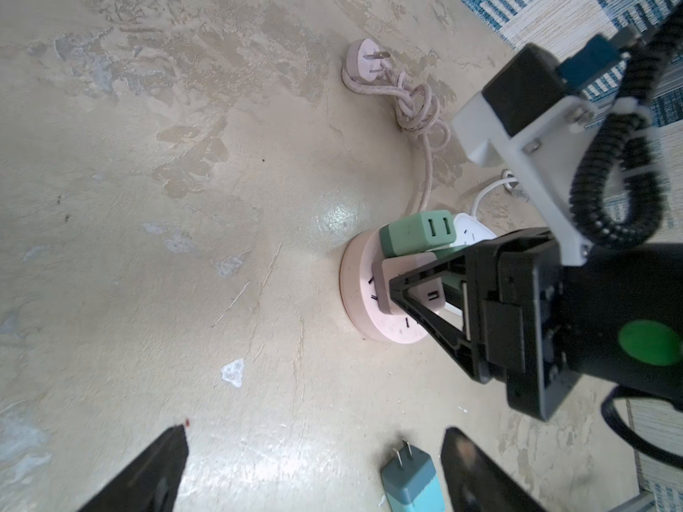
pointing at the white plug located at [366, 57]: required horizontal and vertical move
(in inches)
right by 2.1 inches, then up by 4.6 inches
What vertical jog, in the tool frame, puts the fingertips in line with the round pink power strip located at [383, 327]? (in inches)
down by 2.8 inches
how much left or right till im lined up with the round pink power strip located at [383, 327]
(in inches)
right by 2.3 inches
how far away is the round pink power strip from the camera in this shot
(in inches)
approximately 9.2 inches
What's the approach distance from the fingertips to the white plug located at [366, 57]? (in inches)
approximately 10.4 inches
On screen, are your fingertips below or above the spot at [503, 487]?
above
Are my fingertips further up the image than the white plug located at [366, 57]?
no
